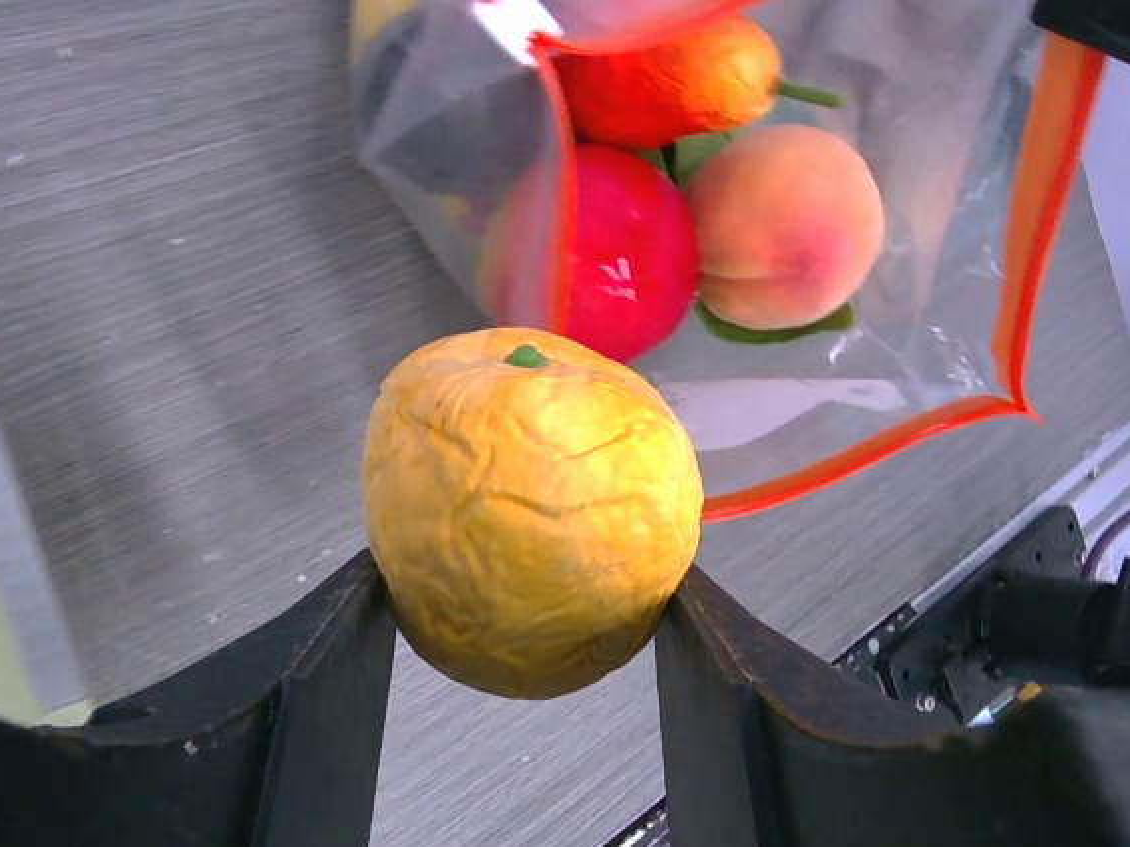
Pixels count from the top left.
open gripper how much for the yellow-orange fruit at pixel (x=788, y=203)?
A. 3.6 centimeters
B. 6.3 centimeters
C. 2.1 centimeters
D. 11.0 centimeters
B.
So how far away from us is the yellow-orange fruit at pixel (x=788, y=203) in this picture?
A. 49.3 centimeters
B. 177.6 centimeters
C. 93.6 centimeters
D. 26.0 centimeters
D.
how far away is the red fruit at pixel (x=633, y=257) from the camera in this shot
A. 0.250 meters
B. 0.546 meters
A.
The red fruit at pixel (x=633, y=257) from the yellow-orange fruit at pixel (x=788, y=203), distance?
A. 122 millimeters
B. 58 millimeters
B.
